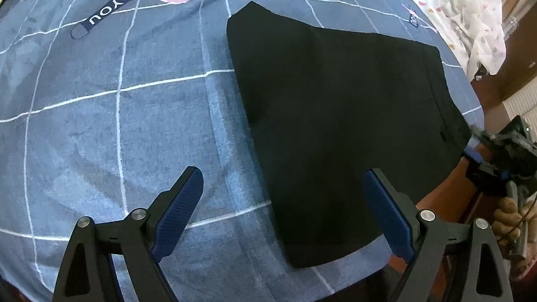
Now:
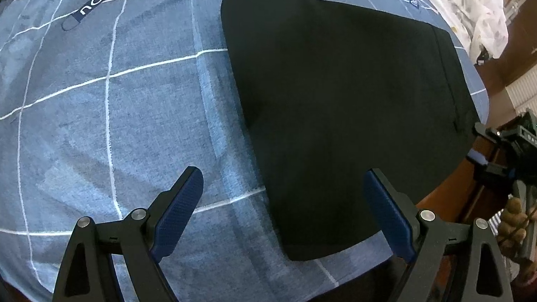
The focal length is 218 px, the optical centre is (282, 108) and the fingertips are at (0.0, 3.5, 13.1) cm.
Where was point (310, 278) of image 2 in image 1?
[309, 285]
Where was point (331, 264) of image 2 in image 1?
[328, 272]
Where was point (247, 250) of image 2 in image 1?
[251, 258]
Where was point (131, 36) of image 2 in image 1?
[141, 51]
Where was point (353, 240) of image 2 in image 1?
[349, 249]
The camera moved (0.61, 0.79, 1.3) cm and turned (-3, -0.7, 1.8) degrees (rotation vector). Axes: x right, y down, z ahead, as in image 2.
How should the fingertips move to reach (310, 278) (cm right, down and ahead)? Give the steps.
Match in image 1: (309, 285)
Lens distortion: too large to triangulate
Estimated depth ≈ 11.9 cm
Right of the camera ≈ 2.0 cm
Down from the camera ≈ 12.0 cm
Offset = (right, down, depth) - fingertips = (2.0, 12.0, 11.9) - (0.0, 3.5, 13.1) = (2.0, 8.5, -1.2) cm
Would the fingertips close on that exact spot? no
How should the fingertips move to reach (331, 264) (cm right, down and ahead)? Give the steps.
Match in image 1: (328, 272)
Lens distortion: too large to triangulate
Estimated depth ≈ 12.8 cm
Right of the camera ≈ 3.6 cm
Down from the camera ≈ 11.5 cm
Offset = (right, down, depth) - fingertips = (3.6, 11.5, 12.8) - (0.0, 3.5, 13.1) = (3.6, 8.0, -0.3) cm
Would the fingertips close on that exact spot? no
